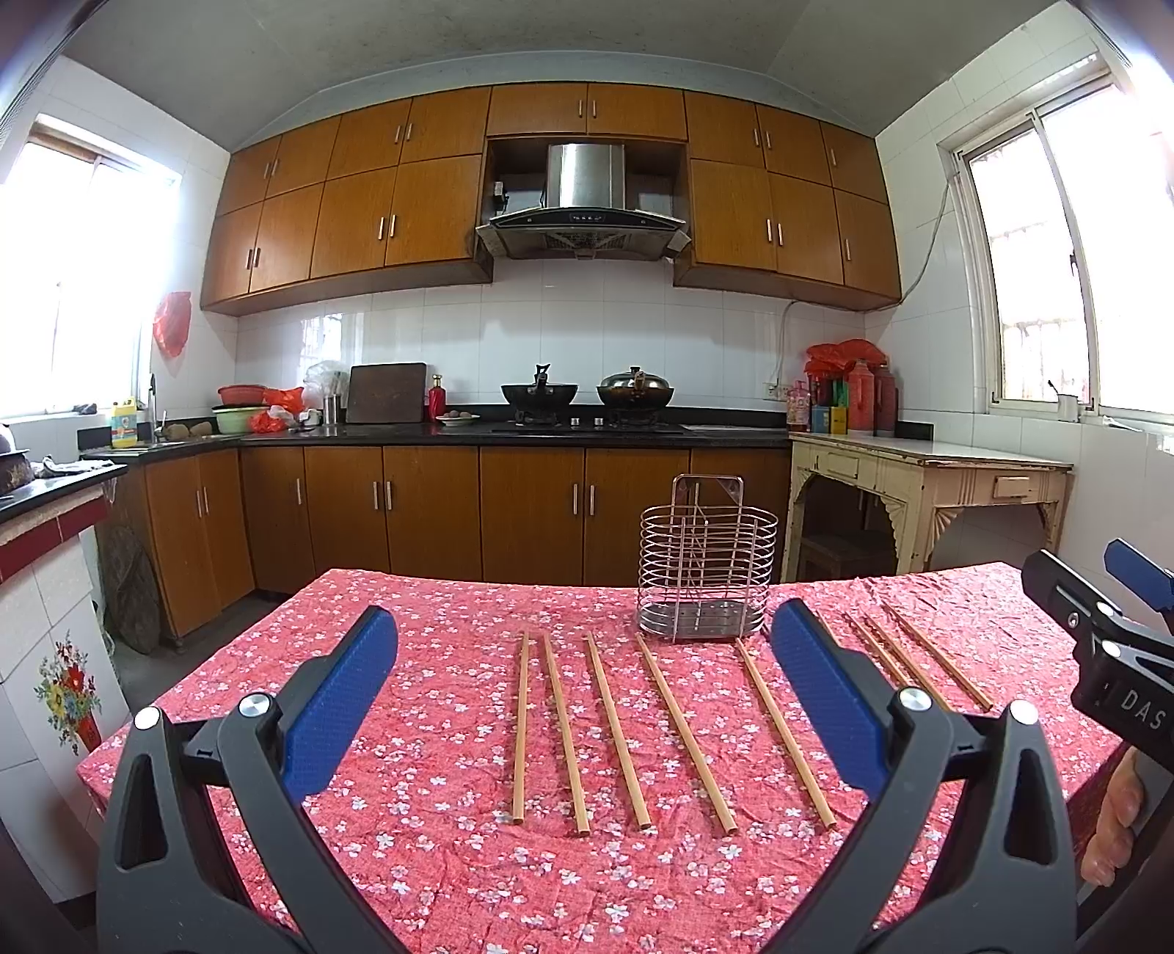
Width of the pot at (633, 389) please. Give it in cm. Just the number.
18.2
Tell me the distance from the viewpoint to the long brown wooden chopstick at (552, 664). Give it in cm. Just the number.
40.0
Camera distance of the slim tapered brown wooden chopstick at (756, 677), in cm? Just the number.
37.3
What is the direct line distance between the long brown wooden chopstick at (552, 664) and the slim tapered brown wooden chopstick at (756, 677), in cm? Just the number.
19.3
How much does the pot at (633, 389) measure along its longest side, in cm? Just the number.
30.2
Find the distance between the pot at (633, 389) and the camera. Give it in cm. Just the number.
174.8
